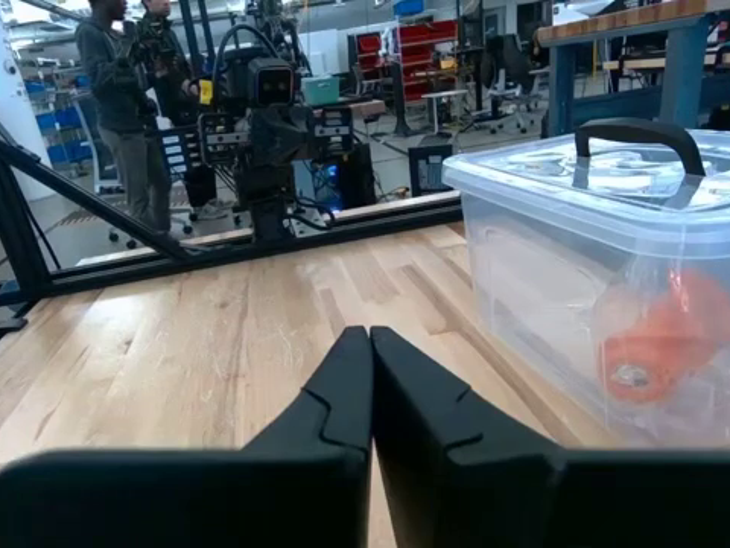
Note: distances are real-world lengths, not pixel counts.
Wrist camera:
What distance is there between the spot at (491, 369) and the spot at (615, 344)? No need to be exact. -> 11 cm.
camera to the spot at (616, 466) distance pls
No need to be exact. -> 4 cm.
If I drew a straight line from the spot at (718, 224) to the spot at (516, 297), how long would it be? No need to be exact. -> 20 cm.
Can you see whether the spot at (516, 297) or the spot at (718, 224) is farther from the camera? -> The spot at (516, 297).
